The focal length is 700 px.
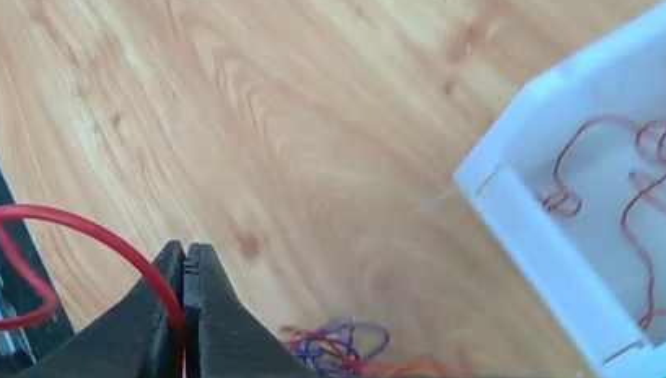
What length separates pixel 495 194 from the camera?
1.112ft

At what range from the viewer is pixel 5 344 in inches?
15.87

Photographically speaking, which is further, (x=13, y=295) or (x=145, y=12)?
(x=145, y=12)

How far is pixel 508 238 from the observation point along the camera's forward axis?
13.23 inches

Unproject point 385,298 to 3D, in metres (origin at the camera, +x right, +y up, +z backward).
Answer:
(0.025, -0.056, -0.371)

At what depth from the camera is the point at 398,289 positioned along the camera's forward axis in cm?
37.1

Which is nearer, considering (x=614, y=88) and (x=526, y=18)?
(x=614, y=88)

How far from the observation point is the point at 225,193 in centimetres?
41.0

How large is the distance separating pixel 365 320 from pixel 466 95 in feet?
0.445

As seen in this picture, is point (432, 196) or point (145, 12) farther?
point (145, 12)

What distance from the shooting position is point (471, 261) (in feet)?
1.211

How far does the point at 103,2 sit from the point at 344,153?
0.220 m

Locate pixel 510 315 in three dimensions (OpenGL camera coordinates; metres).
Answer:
(0.083, -0.061, -0.357)

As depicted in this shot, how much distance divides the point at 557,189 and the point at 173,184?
213mm

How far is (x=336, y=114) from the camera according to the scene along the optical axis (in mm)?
414

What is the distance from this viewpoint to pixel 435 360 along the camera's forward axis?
1.168ft

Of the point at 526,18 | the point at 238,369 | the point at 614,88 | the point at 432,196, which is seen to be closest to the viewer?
the point at 238,369

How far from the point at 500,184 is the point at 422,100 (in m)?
0.088

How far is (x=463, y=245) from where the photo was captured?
1.224ft

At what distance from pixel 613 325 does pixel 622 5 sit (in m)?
0.185

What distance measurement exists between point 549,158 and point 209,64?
0.690ft

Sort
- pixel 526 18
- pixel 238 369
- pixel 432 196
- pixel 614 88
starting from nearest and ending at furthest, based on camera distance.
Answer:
pixel 238 369 → pixel 614 88 → pixel 432 196 → pixel 526 18

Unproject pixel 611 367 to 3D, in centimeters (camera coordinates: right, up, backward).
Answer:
(11.1, -7.2, -30.7)
